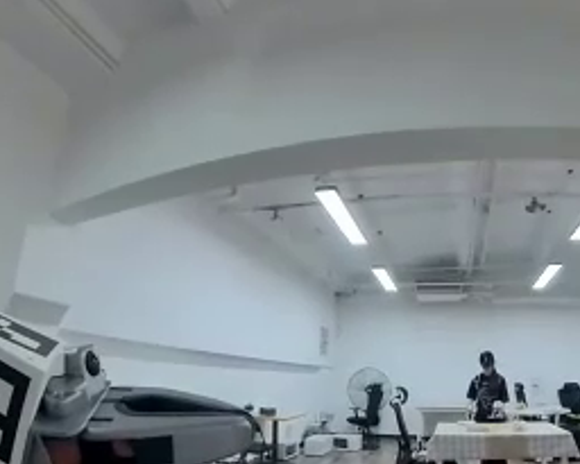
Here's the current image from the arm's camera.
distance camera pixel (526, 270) 17.6 ft
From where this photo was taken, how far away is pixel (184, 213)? 13.6 ft
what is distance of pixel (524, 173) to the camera 12.0 ft
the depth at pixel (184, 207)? 13.6 ft
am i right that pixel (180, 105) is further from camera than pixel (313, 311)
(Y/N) N
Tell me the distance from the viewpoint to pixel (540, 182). 12.2 ft
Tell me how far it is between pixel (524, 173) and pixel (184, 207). 13.2 ft
